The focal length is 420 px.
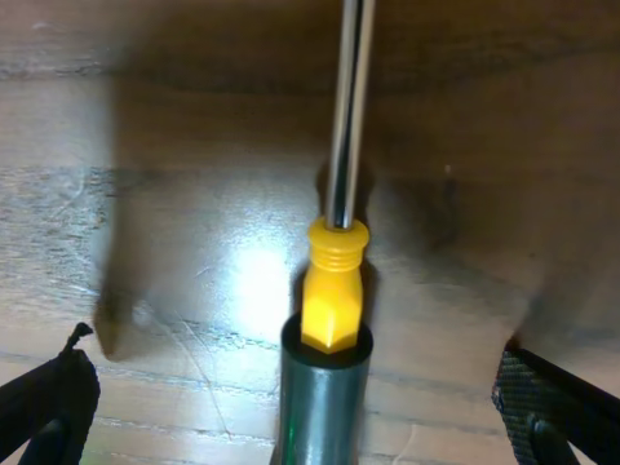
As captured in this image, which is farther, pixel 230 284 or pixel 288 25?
pixel 230 284

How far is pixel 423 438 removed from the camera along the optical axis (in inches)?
4.38

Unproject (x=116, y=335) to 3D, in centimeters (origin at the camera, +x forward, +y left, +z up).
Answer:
(9.8, 4.6, -2.4)

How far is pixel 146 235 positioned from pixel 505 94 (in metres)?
0.071

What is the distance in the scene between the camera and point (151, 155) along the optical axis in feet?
0.248

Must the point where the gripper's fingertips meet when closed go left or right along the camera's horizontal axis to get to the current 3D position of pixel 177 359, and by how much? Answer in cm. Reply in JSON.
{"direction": "left", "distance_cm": 2.8}

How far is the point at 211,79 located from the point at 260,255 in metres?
0.035

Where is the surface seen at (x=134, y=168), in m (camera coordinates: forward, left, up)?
(0.077, 0.033, 0.012)

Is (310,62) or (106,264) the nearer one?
(310,62)

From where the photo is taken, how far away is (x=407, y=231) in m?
0.081

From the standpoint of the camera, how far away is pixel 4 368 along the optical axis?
10.5cm

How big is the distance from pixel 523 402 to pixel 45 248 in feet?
0.342

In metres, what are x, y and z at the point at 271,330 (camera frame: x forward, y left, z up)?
(0.095, 0.009, -0.022)

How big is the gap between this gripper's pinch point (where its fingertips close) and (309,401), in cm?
1.4

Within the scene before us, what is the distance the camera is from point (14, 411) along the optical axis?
0.225 feet

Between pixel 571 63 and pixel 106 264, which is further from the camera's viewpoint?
pixel 106 264

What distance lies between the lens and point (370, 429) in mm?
110

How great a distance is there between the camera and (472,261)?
84mm

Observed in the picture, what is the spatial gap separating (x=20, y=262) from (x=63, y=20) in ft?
0.173

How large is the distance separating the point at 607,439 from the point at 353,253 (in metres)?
0.047

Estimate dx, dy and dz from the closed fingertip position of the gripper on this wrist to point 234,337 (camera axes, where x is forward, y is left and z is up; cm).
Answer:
(0.2, 1.4, 1.0)

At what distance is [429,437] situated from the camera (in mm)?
111

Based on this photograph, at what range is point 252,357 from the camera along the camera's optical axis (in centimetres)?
9.9

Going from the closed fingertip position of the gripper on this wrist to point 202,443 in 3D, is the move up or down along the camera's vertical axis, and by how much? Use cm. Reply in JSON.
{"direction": "down", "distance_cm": 2.5}

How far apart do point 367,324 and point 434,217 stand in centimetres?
2.9
